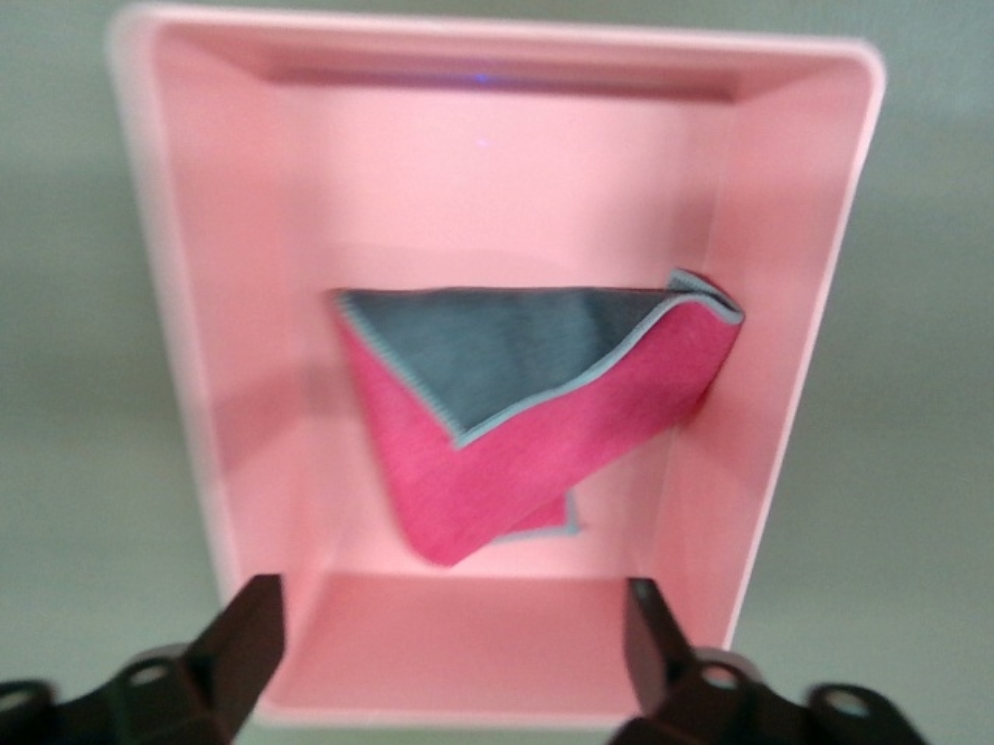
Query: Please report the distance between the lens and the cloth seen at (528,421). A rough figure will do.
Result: 34 centimetres.
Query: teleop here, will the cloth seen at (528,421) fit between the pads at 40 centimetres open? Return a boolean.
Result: True
